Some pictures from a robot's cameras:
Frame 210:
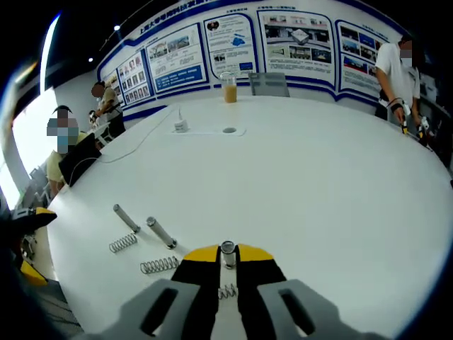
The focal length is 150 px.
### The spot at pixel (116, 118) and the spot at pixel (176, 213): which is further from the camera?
spot at pixel (116, 118)

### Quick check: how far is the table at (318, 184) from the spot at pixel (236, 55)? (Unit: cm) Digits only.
207.6

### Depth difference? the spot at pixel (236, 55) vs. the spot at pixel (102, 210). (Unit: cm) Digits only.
128.2

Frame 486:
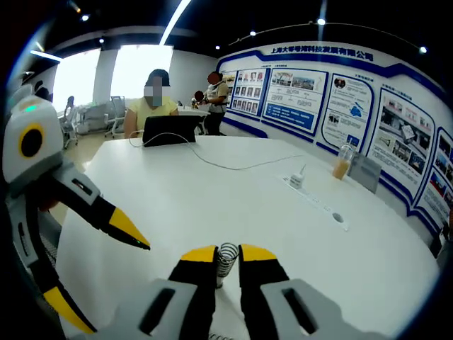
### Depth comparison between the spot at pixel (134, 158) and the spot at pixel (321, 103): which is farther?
spot at pixel (321, 103)

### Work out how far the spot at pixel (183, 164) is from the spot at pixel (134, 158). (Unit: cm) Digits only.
16.7

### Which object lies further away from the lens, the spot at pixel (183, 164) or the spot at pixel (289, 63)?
spot at pixel (289, 63)

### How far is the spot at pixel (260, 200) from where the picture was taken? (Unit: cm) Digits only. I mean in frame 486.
33.2

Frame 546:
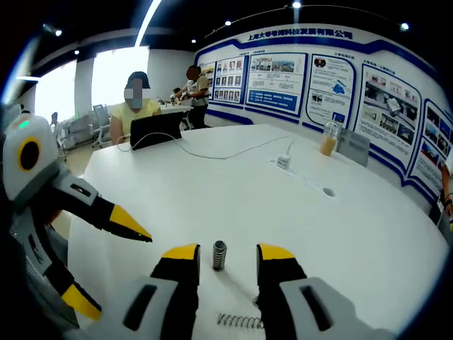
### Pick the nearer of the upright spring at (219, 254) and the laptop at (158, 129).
upright spring

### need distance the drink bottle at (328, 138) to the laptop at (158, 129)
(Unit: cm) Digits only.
77.9

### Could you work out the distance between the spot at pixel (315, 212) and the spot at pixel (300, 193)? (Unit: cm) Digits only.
6.8

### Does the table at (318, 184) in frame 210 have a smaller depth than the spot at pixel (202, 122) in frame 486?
yes

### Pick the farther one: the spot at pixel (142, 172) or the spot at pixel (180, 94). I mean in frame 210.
spot at pixel (180, 94)

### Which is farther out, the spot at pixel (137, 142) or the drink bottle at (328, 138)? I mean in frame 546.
drink bottle at (328, 138)

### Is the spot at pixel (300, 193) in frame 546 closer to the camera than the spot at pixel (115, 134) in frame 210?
yes

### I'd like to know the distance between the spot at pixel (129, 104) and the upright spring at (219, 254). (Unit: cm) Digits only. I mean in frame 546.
104.6

